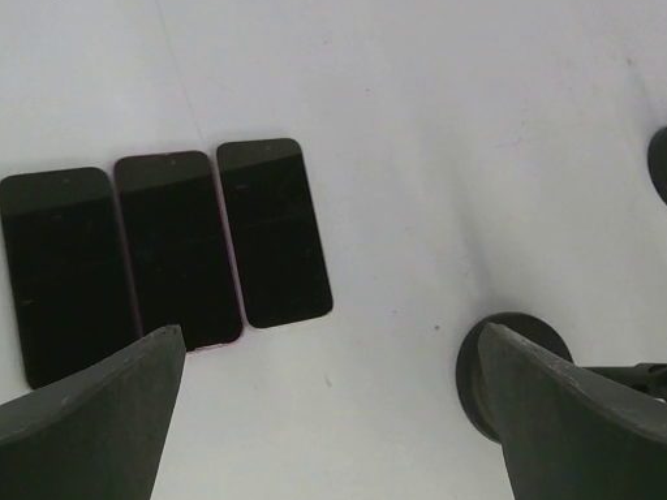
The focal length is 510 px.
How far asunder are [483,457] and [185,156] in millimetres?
341

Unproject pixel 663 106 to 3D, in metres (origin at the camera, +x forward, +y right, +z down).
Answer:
(0.598, 0.389, -0.169)

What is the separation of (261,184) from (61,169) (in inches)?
5.64

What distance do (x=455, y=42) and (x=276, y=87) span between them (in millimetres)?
201

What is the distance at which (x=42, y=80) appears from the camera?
1.242ft

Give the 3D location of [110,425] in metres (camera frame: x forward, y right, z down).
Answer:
(0.101, -0.045, 0.035)

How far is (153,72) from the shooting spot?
0.408 meters

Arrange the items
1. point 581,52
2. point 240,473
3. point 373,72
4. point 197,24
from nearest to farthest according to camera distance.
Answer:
point 240,473, point 197,24, point 373,72, point 581,52

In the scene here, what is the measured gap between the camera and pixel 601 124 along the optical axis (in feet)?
1.824

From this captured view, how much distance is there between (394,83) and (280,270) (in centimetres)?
21.3

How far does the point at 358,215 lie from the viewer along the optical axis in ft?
1.422

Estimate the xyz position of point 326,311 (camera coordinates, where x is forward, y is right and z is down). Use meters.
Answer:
(0.401, -0.006, 0.049)

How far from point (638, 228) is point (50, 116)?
0.560 m

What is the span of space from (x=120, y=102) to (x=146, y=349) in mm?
326

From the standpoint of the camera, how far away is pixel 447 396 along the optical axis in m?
0.416

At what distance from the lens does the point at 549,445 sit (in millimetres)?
100

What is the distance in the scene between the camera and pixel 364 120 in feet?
1.508

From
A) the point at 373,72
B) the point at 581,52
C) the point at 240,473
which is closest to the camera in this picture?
the point at 240,473

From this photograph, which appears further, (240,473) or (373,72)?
(373,72)

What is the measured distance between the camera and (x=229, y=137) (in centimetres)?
41.4

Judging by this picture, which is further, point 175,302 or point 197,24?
point 197,24

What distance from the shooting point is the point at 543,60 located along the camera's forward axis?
552 mm
